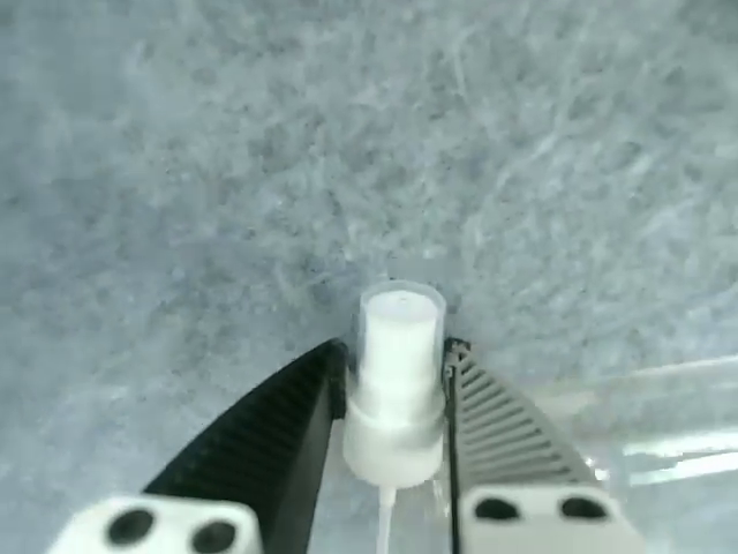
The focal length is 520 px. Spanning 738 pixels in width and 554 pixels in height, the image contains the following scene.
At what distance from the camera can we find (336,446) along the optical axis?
14.3cm

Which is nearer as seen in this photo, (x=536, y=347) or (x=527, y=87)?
(x=527, y=87)

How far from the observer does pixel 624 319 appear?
122 mm

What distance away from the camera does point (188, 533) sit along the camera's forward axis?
72 millimetres

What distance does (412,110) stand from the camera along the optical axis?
95mm

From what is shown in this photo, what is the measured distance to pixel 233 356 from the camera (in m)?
0.12

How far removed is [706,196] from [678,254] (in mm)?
14

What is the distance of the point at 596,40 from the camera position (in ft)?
0.29

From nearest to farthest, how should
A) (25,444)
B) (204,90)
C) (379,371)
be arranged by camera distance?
(204,90), (379,371), (25,444)

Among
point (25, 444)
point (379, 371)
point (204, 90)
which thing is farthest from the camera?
point (25, 444)

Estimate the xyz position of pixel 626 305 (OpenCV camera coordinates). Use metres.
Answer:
(0.059, 0.007, 0.120)

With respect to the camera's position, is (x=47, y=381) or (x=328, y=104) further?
(x=47, y=381)

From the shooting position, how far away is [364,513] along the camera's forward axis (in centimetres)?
15.9

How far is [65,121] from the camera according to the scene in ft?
0.31

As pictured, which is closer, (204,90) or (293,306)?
(204,90)

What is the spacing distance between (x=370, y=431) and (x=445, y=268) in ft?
0.14

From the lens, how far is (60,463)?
145mm

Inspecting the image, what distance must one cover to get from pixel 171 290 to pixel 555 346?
0.297 ft

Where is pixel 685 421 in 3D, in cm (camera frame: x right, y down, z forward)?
(8.6, 4.0, 14.1)

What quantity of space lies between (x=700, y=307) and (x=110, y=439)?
0.15 m

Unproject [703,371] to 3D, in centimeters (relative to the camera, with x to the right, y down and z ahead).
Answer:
(8.5, 2.4, 13.1)

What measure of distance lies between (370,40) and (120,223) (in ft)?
0.20
